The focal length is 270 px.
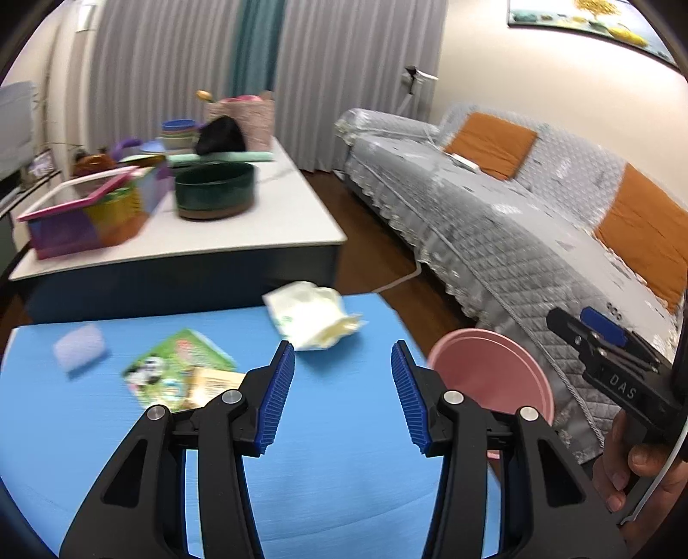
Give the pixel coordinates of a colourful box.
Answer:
(93, 210)

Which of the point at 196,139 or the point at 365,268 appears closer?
the point at 196,139

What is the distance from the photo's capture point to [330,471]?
203 millimetres

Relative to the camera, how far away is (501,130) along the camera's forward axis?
1103 mm

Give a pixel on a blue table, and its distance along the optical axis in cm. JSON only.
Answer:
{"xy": [300, 430], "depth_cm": 23.4}

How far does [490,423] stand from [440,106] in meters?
2.431

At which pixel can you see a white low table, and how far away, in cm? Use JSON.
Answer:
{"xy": [240, 224], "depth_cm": 34.4}

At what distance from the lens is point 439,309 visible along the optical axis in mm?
914

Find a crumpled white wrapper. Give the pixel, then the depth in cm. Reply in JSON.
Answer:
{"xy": [312, 316], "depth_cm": 34.6}

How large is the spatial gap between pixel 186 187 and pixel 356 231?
3.456ft

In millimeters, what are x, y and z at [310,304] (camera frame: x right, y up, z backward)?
(-46, -33, -356)

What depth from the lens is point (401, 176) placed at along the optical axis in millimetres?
1069

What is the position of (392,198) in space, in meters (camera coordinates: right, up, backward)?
(0.222, 0.375, -1.160)

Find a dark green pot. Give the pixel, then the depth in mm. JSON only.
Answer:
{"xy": [214, 188], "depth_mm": 320}

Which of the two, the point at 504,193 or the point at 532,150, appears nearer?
the point at 504,193

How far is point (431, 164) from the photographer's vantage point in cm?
96.9

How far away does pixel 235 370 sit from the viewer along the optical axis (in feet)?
0.898

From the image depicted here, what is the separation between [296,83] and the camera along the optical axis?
1.574 m

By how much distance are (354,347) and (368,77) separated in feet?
7.262

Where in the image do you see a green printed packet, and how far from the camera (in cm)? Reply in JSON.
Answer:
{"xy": [179, 367], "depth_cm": 24.9}

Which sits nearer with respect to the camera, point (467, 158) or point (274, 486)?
point (274, 486)

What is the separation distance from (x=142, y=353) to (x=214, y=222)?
0.207 metres

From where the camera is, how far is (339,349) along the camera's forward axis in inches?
12.88
